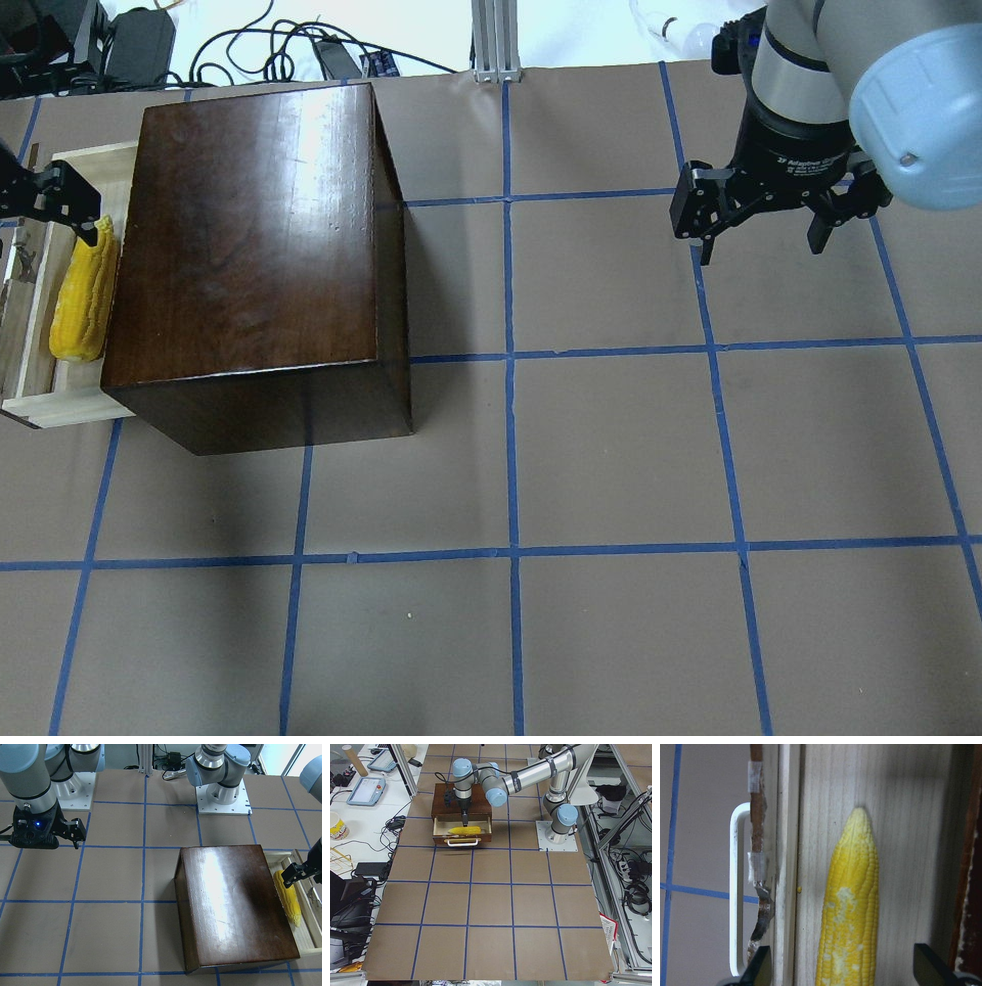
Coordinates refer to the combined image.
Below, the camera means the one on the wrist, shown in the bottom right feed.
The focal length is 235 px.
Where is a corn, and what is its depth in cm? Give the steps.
Position in the image: (854, 911)
Edge pixels: (824, 895), (878, 900)
Size in the image = √((878 − 824)² + (900 − 895)²) = 54 px
Real size ≈ 4.5 cm
Distance from the camera = focal length × real size ÷ size in the image = 235 × 4.5 ÷ 54 = 19.6 cm
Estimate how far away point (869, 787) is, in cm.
20.7
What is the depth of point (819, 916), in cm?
22.7
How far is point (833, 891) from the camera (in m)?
0.183
